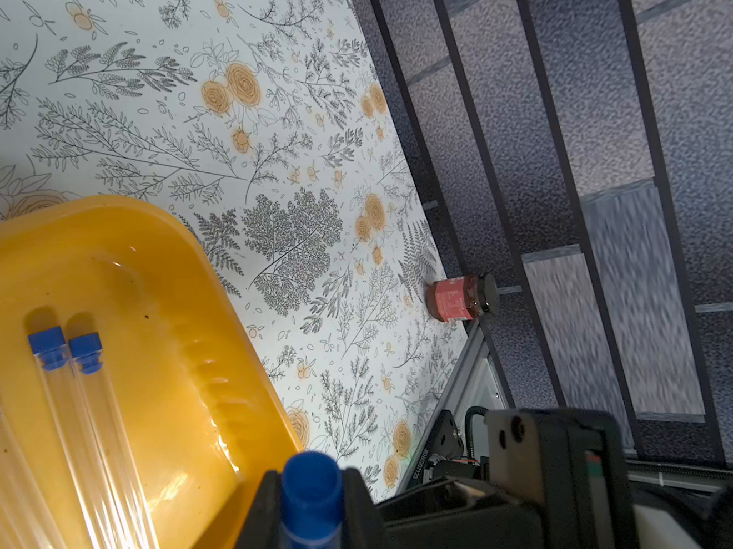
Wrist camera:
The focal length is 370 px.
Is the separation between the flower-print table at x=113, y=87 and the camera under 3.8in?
No
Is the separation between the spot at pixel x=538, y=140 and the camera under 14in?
No
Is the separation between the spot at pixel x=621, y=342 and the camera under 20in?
No
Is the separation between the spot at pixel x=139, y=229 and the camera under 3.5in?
No
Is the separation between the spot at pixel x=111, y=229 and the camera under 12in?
Yes
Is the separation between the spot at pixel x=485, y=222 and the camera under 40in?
Yes
